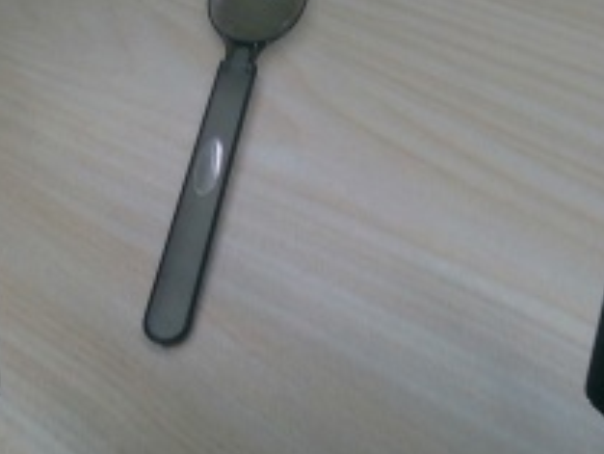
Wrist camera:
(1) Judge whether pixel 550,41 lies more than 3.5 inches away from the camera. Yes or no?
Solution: yes
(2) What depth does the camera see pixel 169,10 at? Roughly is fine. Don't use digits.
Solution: eight inches
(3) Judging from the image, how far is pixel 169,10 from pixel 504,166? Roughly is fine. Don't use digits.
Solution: four inches
